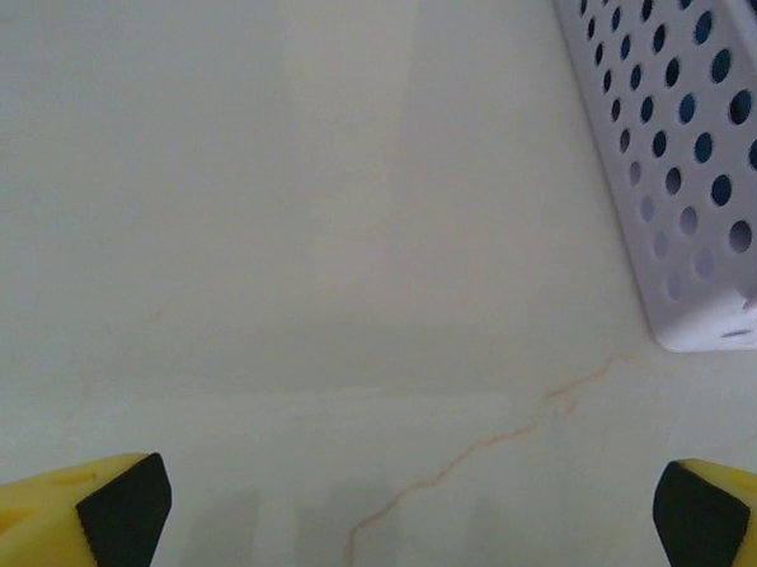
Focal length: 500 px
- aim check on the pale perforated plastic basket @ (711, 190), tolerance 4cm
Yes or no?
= No
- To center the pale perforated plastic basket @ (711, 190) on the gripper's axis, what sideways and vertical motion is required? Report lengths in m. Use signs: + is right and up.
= (0.09, 0.04)
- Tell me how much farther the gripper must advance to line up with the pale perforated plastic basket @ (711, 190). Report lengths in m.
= 0.07
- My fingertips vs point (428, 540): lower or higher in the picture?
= Higher
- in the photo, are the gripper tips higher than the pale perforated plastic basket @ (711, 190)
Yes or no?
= No
